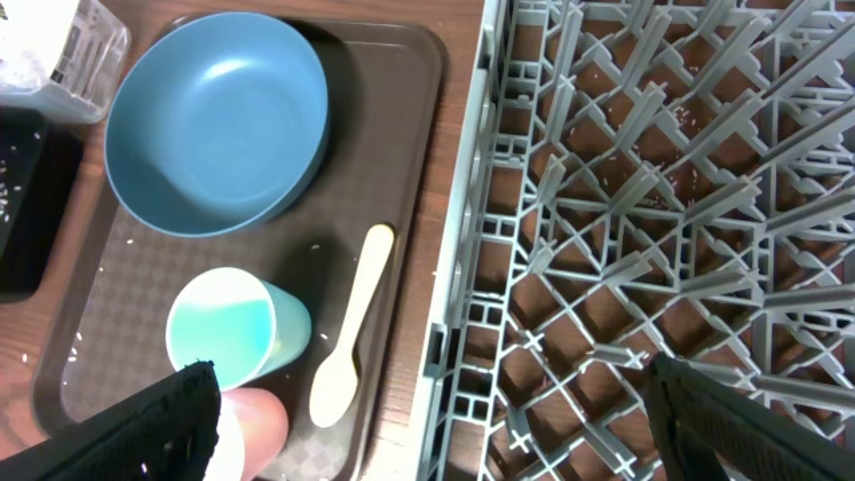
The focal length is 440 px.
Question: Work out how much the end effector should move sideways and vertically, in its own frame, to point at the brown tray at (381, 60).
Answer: Left by 1.6 inches, up by 2.1 inches.

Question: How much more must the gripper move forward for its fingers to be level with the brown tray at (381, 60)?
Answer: Approx. 14.1 inches.

